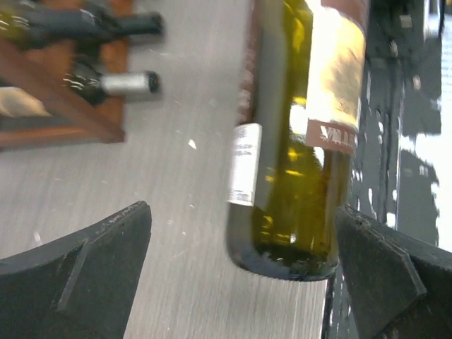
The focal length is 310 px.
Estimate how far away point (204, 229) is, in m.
0.371
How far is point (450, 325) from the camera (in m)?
0.063
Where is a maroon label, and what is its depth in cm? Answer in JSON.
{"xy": [330, 135], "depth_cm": 16.2}
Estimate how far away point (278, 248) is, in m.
0.159
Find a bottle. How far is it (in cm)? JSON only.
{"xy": [295, 138], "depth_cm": 16.1}
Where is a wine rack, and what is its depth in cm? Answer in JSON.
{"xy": [33, 70], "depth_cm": 27.4}
